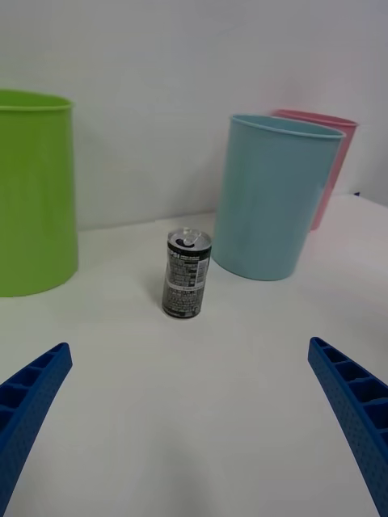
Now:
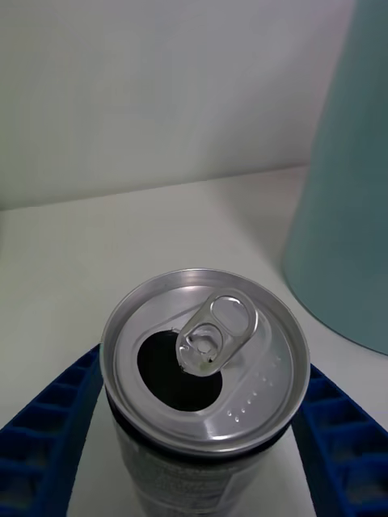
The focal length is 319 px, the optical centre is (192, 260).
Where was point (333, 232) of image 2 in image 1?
[227, 230]
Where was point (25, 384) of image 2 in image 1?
[111, 291]
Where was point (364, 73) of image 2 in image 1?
[228, 176]
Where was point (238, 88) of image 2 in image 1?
[184, 172]
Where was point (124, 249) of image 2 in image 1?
[135, 248]
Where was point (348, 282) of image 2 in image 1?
[235, 249]
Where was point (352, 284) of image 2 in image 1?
[236, 250]
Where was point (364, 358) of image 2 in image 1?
[245, 280]
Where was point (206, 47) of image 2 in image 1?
[169, 155]
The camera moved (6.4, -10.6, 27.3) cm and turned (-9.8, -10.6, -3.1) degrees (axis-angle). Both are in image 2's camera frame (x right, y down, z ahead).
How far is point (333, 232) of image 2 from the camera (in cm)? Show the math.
Same point in image 1: (227, 230)
Lens distortion: small
Corrected for the turn = (227, 230) rotated by (9.8, 10.6, 3.1) degrees = (294, 175)
Shift in y = 175 − 232 = -57 px
Pixels from centre = 175 − 260 = -85 px
Depth = (focal length × move down − pixels from centre × move ahead) ÷ shift = (319 × (-10.6) − (-85) × 27.3) ÷ (-57) = (-3381.4 − (-2320.5)) ÷ (-57) = -1060.9 ÷ (-57) = 18.6 cm
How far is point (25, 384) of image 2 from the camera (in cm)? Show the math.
Same point in image 1: (111, 291)
Lens distortion: small
Corrected for the turn = (111, 291) rotated by (9.8, 10.6, 3.1) degrees = (172, 233)
Shift in y = 233 − 384 = -151 px
Pixels from centre = 233 − 260 = -27 px
Depth = (focal length × move down − pixels from centre × move ahead) ÷ shift = (319 × (-10.6) − (-27) × 27.3) ÷ (-151) = (-3381.4 − (-737.1)) ÷ (-151) = -2644.3 ÷ (-151) = 17.5 cm
